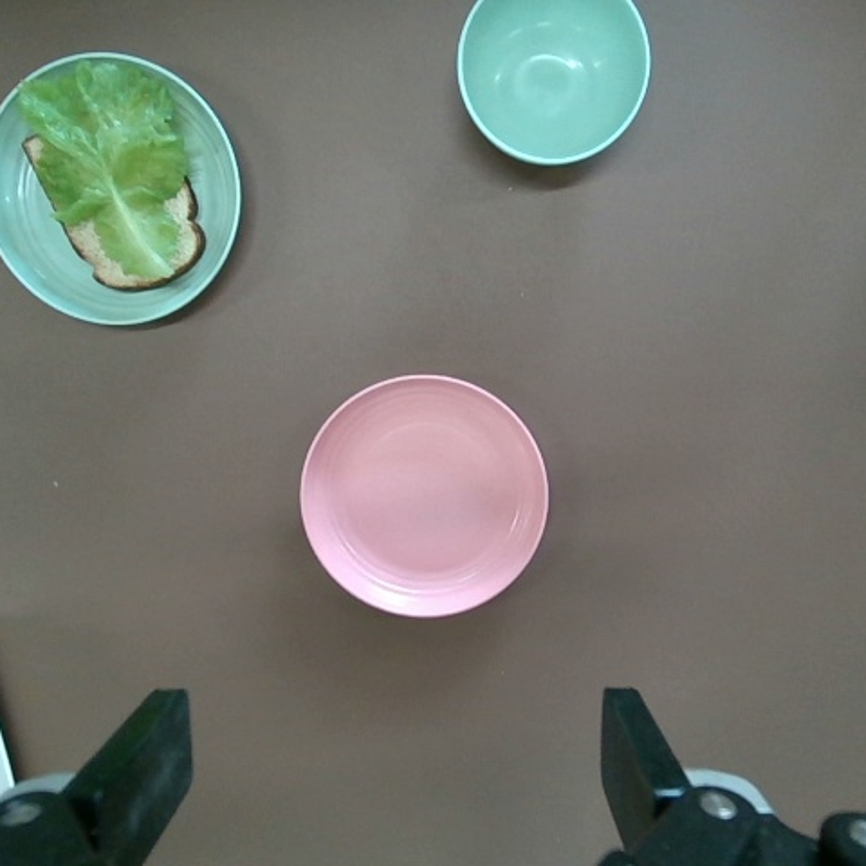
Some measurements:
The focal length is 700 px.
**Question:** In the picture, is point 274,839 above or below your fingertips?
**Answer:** below

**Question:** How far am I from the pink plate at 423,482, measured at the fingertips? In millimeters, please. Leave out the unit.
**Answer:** 415

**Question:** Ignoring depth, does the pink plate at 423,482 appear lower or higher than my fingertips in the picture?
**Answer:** higher

